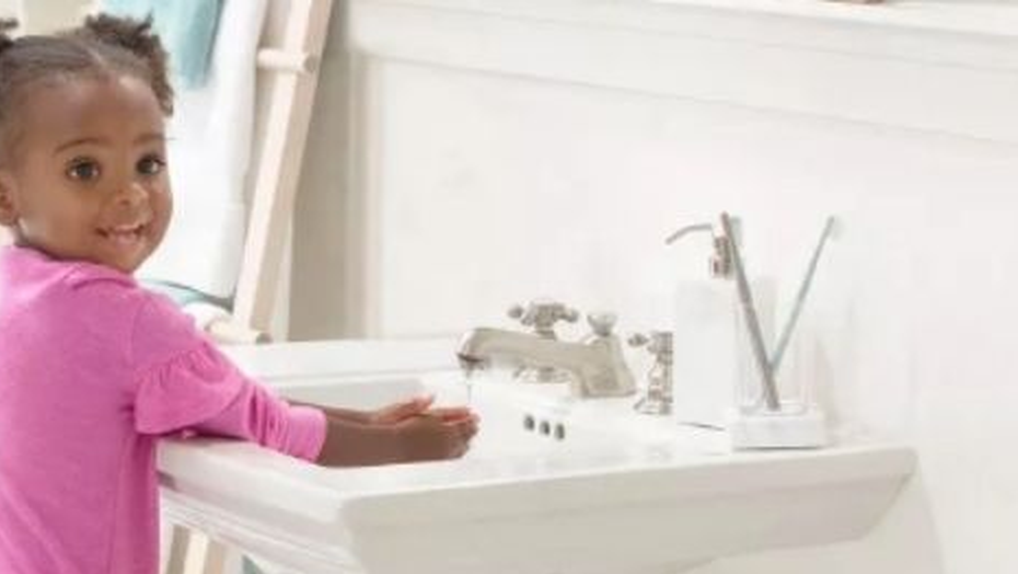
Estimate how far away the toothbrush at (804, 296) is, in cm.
449.2
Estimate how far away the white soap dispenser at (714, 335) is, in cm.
457.4
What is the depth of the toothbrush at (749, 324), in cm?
445.4
